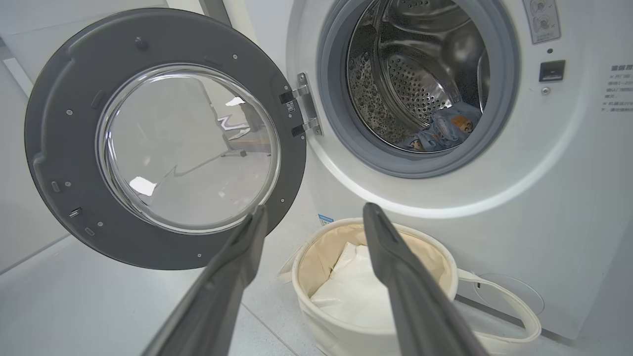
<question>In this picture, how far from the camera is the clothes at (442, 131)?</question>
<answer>51.7cm</answer>
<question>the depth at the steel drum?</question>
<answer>69.5cm</answer>
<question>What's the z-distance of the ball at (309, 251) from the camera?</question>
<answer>No ball in view, so I can't say.</answer>
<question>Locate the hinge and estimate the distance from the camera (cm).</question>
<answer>(304, 106), 54.2cm</answer>
